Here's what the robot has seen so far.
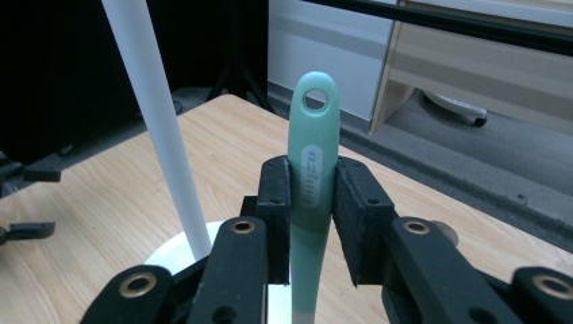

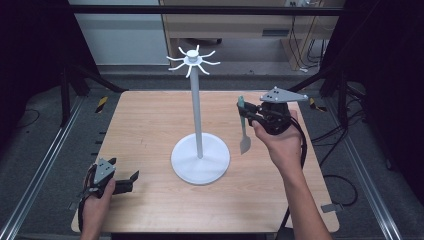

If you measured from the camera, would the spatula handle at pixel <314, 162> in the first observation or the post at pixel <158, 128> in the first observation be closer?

The spatula handle, it seems.

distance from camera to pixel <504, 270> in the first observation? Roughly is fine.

About 37 cm from the camera.

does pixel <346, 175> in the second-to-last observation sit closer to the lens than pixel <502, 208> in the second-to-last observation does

Yes.

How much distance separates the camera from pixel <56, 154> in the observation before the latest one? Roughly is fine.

141 cm.

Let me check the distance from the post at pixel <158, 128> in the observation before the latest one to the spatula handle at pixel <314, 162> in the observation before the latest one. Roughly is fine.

Roughly 12 cm in a straight line.

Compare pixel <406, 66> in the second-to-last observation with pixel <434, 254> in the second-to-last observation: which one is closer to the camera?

Pixel <434, 254> in the second-to-last observation sits closer.

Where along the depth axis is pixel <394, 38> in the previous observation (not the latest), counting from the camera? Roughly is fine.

132 cm.

